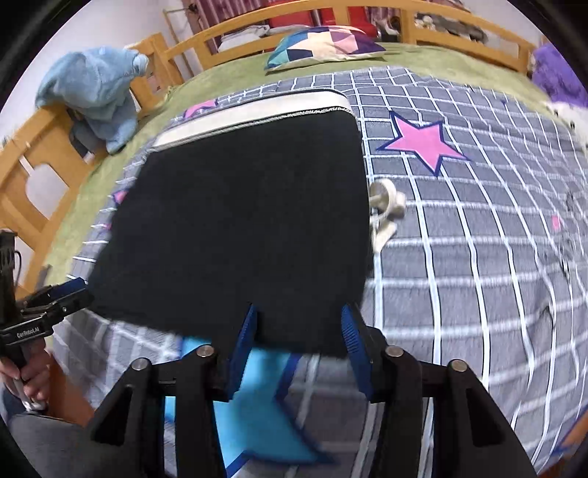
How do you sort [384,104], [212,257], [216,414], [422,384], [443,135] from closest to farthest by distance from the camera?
[422,384], [216,414], [212,257], [443,135], [384,104]

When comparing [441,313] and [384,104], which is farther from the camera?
[384,104]

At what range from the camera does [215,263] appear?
0.542ft

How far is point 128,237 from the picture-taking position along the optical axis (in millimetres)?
211

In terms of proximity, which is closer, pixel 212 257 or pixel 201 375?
pixel 201 375

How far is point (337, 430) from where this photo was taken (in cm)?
10.5

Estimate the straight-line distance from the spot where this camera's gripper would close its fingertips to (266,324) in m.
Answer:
0.022

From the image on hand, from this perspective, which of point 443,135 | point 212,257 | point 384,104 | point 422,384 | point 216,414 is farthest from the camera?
point 384,104

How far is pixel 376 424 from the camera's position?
0.334 feet

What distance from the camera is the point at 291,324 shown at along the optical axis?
13.0 centimetres

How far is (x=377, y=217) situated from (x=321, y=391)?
0.133 metres

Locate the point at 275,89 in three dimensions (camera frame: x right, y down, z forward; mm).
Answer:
(-50, -344, 395)

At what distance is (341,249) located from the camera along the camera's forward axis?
0.144 meters

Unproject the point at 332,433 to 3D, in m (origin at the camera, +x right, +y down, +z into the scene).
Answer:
(0.021, 0.113, 0.105)

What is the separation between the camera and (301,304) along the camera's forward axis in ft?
0.439

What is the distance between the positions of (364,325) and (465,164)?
0.234 meters

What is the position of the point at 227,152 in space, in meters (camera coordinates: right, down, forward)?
(-0.073, -0.101, 0.209)

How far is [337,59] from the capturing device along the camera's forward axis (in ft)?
1.536

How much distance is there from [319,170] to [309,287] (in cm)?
9.3

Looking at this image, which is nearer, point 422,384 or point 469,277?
point 422,384

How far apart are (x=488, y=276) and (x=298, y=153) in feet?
0.618

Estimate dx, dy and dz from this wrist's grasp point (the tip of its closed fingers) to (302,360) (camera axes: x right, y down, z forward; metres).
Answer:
(0.002, 0.035, 0.006)

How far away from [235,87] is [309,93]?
487 mm

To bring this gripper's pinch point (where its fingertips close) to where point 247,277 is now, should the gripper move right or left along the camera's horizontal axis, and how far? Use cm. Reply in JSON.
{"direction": "left", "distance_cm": 3.6}

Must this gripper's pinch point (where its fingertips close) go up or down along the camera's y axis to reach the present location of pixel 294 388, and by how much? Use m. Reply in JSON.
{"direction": "down", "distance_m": 0.052}

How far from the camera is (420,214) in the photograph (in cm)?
17.5

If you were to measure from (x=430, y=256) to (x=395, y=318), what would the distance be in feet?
0.191
